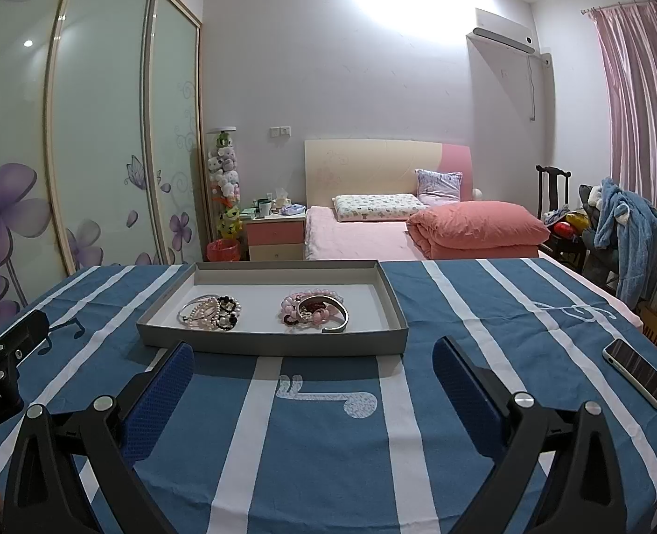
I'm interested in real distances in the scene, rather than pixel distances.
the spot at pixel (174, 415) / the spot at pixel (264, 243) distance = 199.1 centimeters
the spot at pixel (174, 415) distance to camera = 22.0 centimeters
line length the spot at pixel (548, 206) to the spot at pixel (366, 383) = 282.3 centimeters
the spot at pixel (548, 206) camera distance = 209.1 centimeters
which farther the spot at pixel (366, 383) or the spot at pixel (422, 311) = The spot at pixel (422, 311)
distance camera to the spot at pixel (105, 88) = 85.7 centimeters
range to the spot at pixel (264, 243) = 215.5 centimeters
